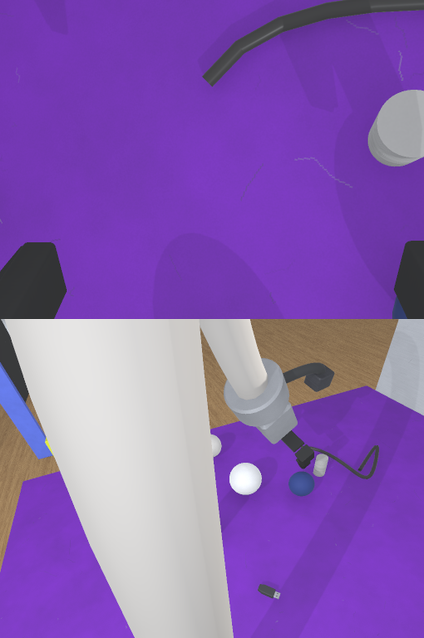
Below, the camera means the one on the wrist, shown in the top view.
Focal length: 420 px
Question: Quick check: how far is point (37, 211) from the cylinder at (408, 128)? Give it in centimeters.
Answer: 16.6 centimeters.

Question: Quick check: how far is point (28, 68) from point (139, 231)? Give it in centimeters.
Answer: 9.9 centimeters.

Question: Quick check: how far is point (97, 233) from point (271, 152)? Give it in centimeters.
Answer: 8.7 centimeters.

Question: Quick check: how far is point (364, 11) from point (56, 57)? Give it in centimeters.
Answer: 14.2 centimeters.

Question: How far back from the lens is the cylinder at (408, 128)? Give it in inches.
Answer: 4.9 inches.

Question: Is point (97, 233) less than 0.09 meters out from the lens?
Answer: No.

